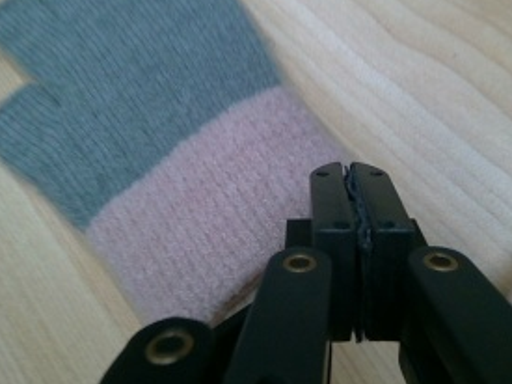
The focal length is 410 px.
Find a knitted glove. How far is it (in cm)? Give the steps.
Position in the image: (155, 131)
Edge pixels: (54, 204), (260, 45)
Span in the image = √((260 - 54)² + (204 - 45)²) = 260 px
True span ≈ 9.1 cm
Depth = focal length × true span / span in the image = 410 × 9.1 / 260 = 14.3 cm
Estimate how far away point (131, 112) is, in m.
0.14
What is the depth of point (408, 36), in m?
0.16
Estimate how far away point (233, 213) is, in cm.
12.5
